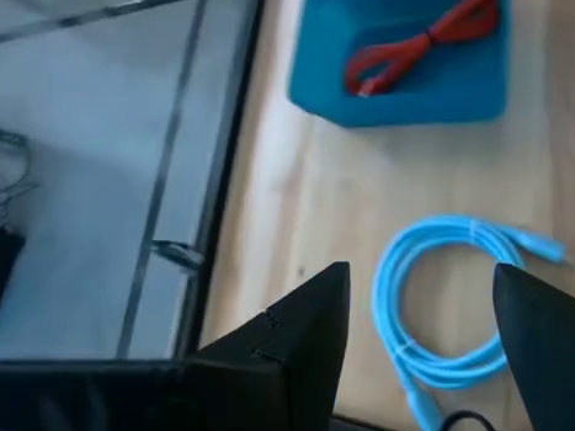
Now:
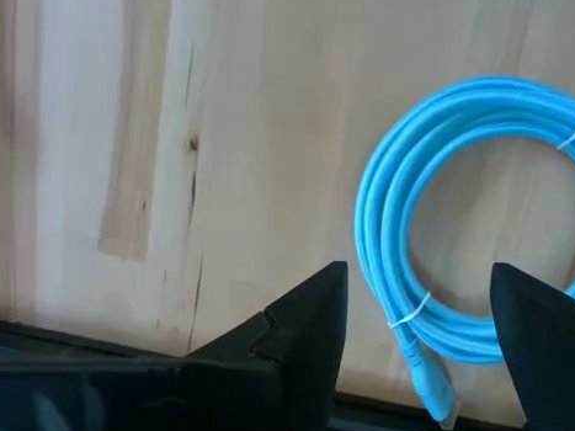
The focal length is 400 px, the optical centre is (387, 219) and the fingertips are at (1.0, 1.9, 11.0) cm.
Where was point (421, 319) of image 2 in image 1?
[409, 356]
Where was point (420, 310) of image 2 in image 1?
[408, 348]
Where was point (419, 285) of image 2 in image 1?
[406, 332]
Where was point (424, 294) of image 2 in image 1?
[408, 336]
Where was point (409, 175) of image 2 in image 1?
[394, 264]
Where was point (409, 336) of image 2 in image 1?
[402, 368]
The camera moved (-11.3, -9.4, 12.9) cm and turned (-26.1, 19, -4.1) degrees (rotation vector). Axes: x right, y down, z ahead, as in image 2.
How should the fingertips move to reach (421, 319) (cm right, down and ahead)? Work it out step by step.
Match in image 1: (409, 356)
Lens distortion: small
Without the rotation = (409, 356) rotated by (26.1, -19, 4.1) degrees = (270, 165)
Disparity in y = 165 - 319 = -154 px
Pixels from centre = 165 - 219 = -54 px
Depth = (focal length × move down - pixels from centre × move ahead) / disparity = (400 × (-9.4) - (-54) × 12.9) / (-154) = (-3760 - (-696.6)) / (-154) = -3063.4 / (-154) = 19.9 cm
Right of the camera = (x - centre x) × depth / focal length = (421 - 387) × 19.9 / 400 = 1.7 cm
Down from the camera = (y - centre y) × depth / focal length = (319 - 219) × 19.9 / 400 = 5.0 cm
Offset = (right, down, depth) - fingertips = (1.7, 5.0, 19.9) - (1.0, 1.9, 11.0) = (0.7, 3.1, 8.9) cm
If I closed now, would that point be between the fingertips? no
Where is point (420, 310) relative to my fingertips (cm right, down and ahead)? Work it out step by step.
Match in image 1: (408, 348)
Lens distortion: small
Without the rotation = (408, 348) rotated by (26.1, -19, 4.1) degrees = (269, 157)
Disparity in y = 157 - 310 = -153 px
Pixels from centre = 157 - 219 = -62 px
Depth = (focal length × move down - pixels from centre × move ahead) / disparity = (400 × (-9.4) - (-62) × 12.9) / (-153) = (-3760 - (-799.8)) / (-153) = -2960.2 / (-153) = 19.3 cm
Right of the camera = (x - centre x) × depth / focal length = (420 - 387) × 19.3 / 400 = 1.6 cm
Down from the camera = (y - centre y) × depth / focal length = (310 - 219) × 19.3 / 400 = 4.4 cm
Offset = (right, down, depth) - fingertips = (1.6, 4.4, 19.3) - (1.0, 1.9, 11.0) = (0.6, 2.5, 8.3) cm
If I closed now, would that point be between the fingertips? no
